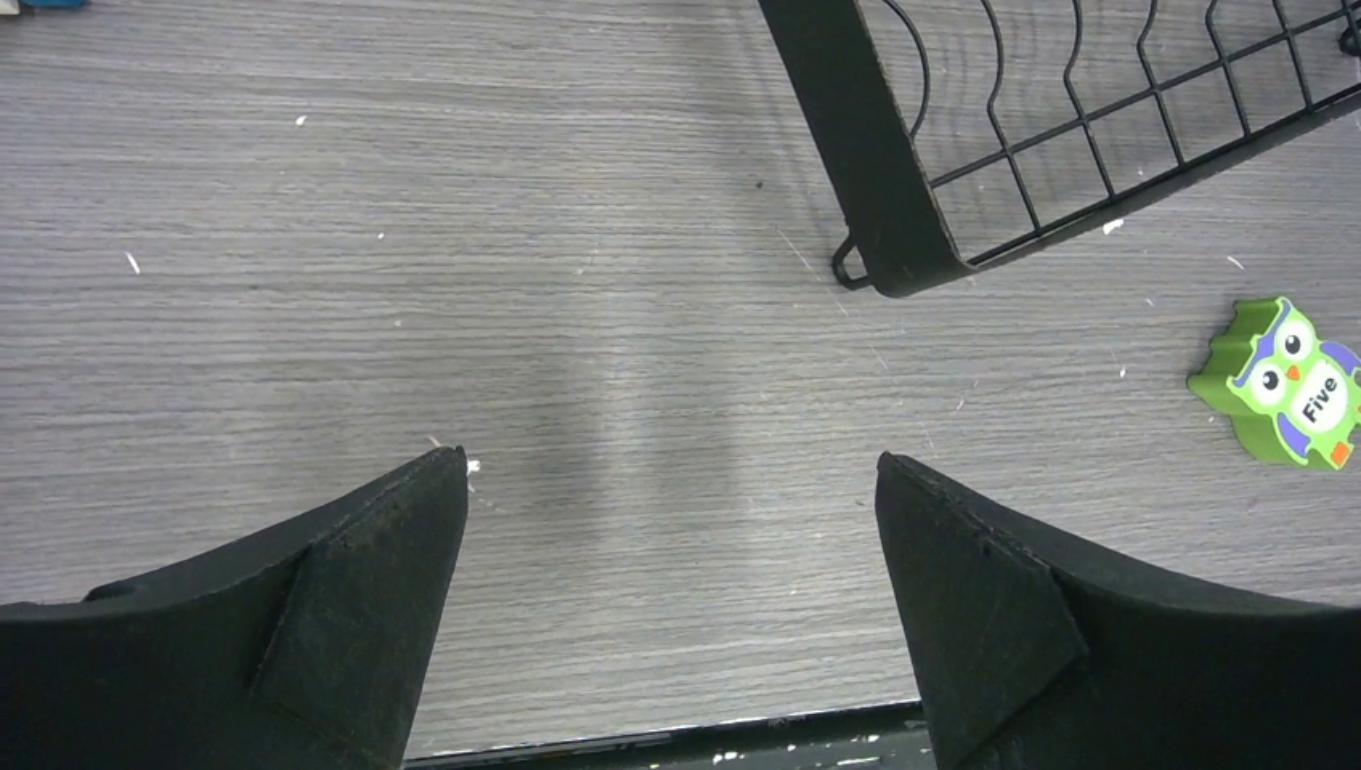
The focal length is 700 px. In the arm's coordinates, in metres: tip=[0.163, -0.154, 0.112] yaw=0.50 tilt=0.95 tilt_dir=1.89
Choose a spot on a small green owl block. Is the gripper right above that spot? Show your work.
Small green owl block: pixel (1278, 377)
Going straight down, the gripper lands at: (606, 453)
Gap right in the picture ≈ 0.275 m
Gap up in the picture ≈ 0.028 m
Picture right, in the arm's axes = (cos(yaw), sin(yaw)) = (cos(0.50), sin(0.50)) = (0.878, 0.479)
Picture up, in the arm's axes = (-sin(yaw), cos(yaw)) = (-0.479, 0.878)
Move = gap right × picture right + gap up × picture up = 0.275 × (0.878, 0.479) + 0.028 × (-0.479, 0.878) = (0.228, 0.156) m
Target = tip + move = (0.163, -0.154) + (0.228, 0.156) = (0.391, 0.002) m
Distance to move = √(0.228² + 0.156²) = 0.276 m
Lined up (within 0.02 m)? 0.276 ≥ 0.02, so no
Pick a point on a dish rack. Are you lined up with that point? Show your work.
Dish rack: pixel (989, 81)
Going straight down, the gripper lands at: (606, 453)
Gap right in the picture ≈ 0.154 m
Gap up in the picture ≈ 0.149 m
Picture right, in the arm's axes = (cos(yaw), sin(yaw)) = (cos(0.50), sin(0.50)) = (0.878, 0.479)
Picture up, in the arm's axes = (-sin(yaw), cos(yaw)) = (-0.479, 0.878)
Move = gap right × picture right + gap up × picture up = 0.154 × (0.878, 0.479) + 0.149 × (-0.479, 0.878) = (0.064, 0.205) m
Target = tip + move = (0.163, -0.154) + (0.064, 0.205) = (0.227, 0.051) m
Distance to move = √(0.064² + 0.205²) = 0.215 m
Lined up (within 0.02 m)? 0.215 ≥ 0.02, so no
